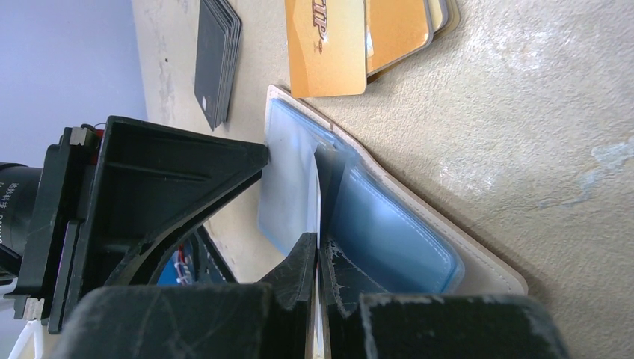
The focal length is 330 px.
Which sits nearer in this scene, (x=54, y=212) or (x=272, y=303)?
(x=272, y=303)

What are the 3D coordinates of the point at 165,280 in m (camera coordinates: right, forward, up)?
(-0.297, 0.609, -0.183)

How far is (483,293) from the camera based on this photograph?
0.11 metres

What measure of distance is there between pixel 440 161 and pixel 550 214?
0.04 metres

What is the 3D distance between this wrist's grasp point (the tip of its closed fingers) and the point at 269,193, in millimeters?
65

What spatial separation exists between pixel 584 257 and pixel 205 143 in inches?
6.59

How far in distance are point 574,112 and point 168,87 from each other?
45.4 centimetres

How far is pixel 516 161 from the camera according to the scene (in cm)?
9.1

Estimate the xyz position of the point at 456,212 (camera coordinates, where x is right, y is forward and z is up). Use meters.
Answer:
(0.045, 0.110, -0.009)

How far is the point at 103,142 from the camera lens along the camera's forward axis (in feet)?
0.51

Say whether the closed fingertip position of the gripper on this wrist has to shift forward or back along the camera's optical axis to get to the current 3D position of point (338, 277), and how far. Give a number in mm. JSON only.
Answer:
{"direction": "back", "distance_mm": 59}

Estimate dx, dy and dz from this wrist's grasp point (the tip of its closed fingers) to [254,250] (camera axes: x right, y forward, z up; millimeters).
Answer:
(-57, 129, -31)

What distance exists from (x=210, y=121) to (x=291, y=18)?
5.83 inches

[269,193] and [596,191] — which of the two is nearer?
[596,191]

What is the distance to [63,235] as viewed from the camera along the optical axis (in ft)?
0.50

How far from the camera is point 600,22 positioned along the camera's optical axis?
0.232ft

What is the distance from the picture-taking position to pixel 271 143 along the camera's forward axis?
0.19 meters

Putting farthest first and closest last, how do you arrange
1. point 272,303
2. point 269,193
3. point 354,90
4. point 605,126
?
point 269,193
point 354,90
point 605,126
point 272,303

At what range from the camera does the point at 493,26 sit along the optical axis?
0.09 metres

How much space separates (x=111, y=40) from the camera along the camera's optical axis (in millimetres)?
599

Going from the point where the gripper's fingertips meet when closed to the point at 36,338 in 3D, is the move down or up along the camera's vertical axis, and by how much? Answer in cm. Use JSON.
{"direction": "down", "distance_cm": 4.8}

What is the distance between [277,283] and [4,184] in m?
0.17

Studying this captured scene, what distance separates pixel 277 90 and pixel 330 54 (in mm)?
62

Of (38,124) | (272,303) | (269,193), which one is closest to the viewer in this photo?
(272,303)

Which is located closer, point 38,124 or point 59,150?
point 59,150

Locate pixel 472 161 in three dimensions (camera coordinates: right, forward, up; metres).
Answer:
(0.047, 0.101, 0.007)

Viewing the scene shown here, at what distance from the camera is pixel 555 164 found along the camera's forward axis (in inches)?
3.26
